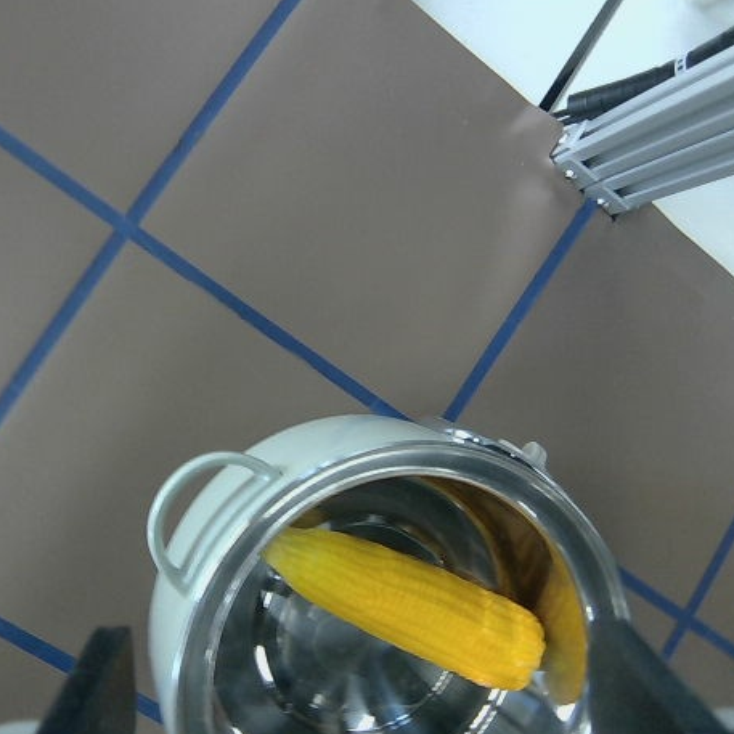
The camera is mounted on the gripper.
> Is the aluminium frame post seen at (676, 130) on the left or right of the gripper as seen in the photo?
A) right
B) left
A
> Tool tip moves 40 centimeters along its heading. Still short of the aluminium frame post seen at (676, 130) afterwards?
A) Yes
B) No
B
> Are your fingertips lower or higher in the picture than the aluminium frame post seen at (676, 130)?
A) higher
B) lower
B
